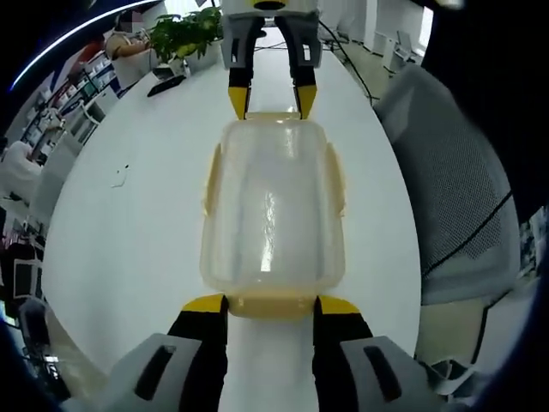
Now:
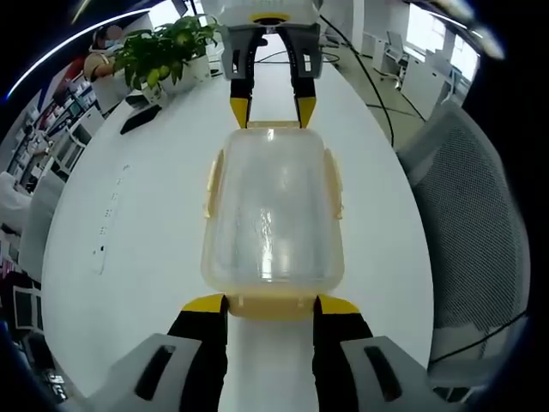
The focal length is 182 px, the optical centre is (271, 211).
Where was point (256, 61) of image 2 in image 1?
[266, 47]
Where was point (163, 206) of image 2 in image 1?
[188, 129]
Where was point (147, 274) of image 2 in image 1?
[165, 171]
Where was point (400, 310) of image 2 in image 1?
[373, 200]
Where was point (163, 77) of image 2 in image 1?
[190, 53]
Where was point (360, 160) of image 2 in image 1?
[339, 106]
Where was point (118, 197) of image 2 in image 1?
[147, 132]
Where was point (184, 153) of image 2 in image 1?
[206, 101]
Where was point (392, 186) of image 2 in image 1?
[364, 122]
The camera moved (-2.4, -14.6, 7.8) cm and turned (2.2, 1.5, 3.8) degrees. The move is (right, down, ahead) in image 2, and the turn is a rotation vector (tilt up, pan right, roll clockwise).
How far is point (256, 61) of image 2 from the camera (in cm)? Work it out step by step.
In image 1: (266, 47)
Lens distortion: too large to triangulate
Depth by eye ≈ 55.0 cm
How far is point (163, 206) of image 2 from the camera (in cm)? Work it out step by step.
In image 1: (188, 129)
Lens distortion: too large to triangulate
Depth by eye ≈ 26.7 cm
